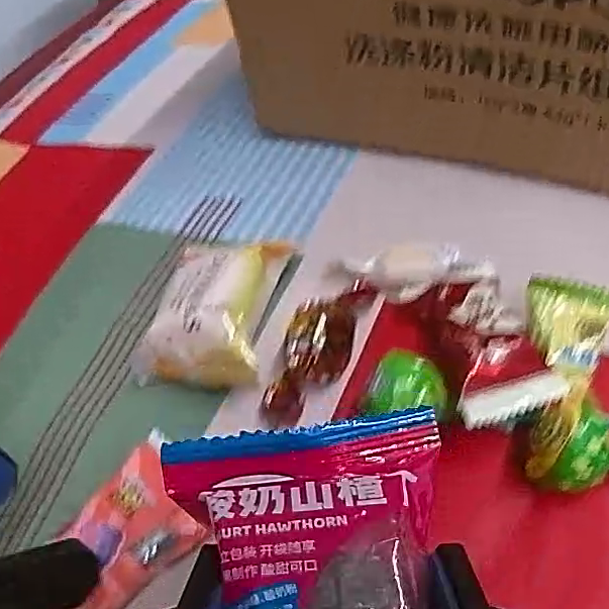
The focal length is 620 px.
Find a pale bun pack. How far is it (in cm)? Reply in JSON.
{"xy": [212, 315], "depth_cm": 19.2}
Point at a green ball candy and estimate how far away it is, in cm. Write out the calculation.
Pixel: (409, 381)
Edges: (367, 381), (448, 390)
Apparent size = √((448 − 367)² + (390 − 381)²) = 81 px
Real size ≈ 2.3 cm
Distance from the camera = focal length × real size ÷ apparent size = 620 × 2.3 ÷ 81 = 17.6 cm
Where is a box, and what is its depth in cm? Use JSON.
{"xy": [535, 32], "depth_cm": 18.0}
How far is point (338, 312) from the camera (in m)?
0.199
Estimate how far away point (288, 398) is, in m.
0.193
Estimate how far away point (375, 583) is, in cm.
10.5
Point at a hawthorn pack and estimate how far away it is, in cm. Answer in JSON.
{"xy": [323, 588], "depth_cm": 10.7}
